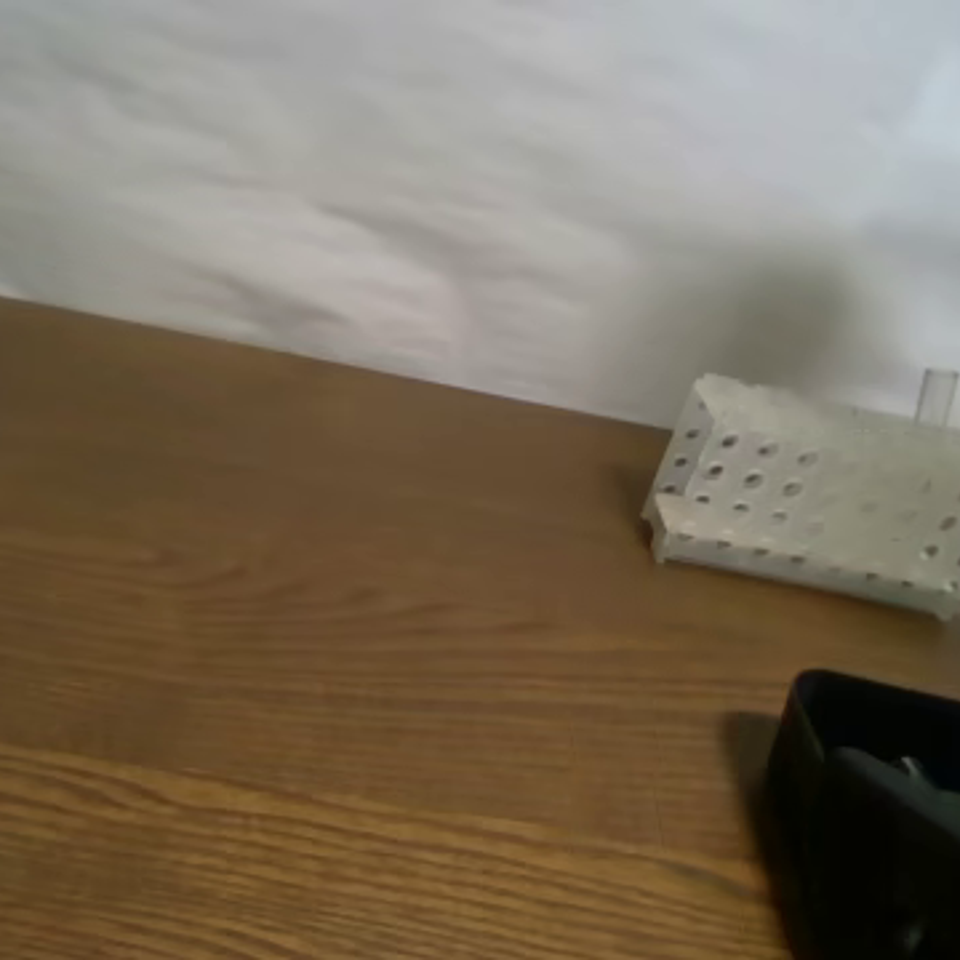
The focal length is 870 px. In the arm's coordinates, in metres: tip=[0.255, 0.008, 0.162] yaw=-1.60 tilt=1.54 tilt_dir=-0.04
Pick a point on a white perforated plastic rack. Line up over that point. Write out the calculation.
White perforated plastic rack: at (838, 497)
Going straight down, the gripper lands: below the image
Error right in the image ≈ 0.251 m
Error up in the image ≈ 0.346 m
Image right, in the arm's axes = (cos(yaw), sin(yaw)) = (cos(-1.60), sin(-1.60)) = (-0.029, -1.000)
Image up, in the arm's axes = (-sin(yaw), cos(yaw)) = (1.000, -0.029)
Move = error right × image right + error up × image up = 0.251 × (-0.029, -1.000) + 0.346 × (1.000, -0.029) = (0.339, -0.261) m
Goal = tip + move = (0.255, 0.008) + (0.339, -0.261) = (0.594, -0.253) m
Length of the move = √(0.339² + (-0.261)²) = 0.428 m
Already lined up (within 0.02 m)? 0.428 ≥ 0.02, so no
